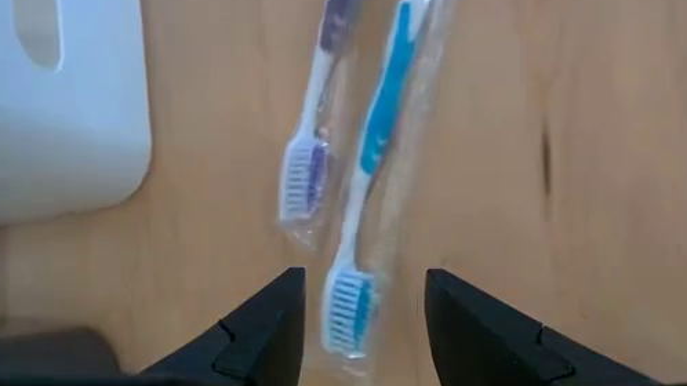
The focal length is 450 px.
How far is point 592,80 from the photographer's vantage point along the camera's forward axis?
15.5 centimetres

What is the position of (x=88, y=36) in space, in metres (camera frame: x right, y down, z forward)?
(-0.094, -0.058, 0.161)

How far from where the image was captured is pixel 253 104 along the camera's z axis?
182mm

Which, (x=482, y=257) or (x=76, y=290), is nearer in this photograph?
(x=482, y=257)

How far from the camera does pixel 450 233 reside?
159 millimetres

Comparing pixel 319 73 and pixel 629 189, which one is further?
pixel 319 73

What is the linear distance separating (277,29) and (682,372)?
0.605ft

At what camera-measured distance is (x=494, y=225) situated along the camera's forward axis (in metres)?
0.156

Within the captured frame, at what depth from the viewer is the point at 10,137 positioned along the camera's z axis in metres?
0.127

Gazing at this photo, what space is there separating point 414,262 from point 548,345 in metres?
0.092

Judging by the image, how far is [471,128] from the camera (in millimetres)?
161

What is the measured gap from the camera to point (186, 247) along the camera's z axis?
0.593 ft

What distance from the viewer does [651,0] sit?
6.05 inches

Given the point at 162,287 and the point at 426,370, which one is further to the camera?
the point at 162,287

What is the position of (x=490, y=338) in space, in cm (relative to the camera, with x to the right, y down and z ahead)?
(2.4, 2.3, 7.2)

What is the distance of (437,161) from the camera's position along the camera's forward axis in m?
0.163

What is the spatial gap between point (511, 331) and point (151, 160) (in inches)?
6.52

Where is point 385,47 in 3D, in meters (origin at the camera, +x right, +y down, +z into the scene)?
(0.016, -0.055, 0.171)

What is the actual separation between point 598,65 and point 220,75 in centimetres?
14.1

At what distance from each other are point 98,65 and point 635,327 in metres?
0.206

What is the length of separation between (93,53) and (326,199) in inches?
4.02
